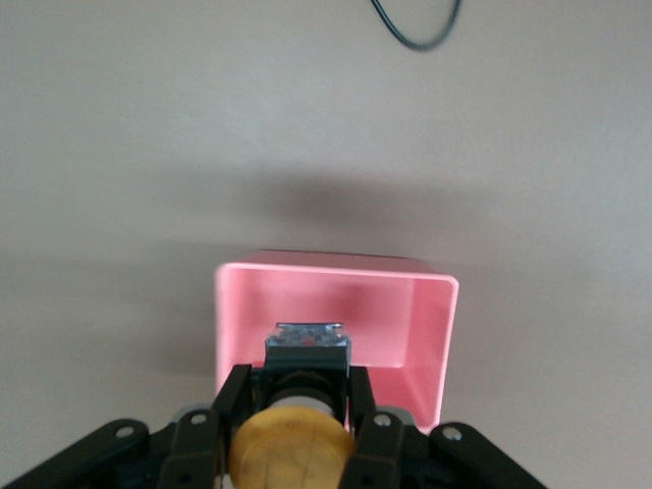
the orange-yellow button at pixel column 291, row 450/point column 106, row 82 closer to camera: orange-yellow button at pixel column 291, row 450
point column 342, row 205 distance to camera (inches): 11.9
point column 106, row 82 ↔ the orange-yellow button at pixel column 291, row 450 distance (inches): 11.1
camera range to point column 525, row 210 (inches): 12.1
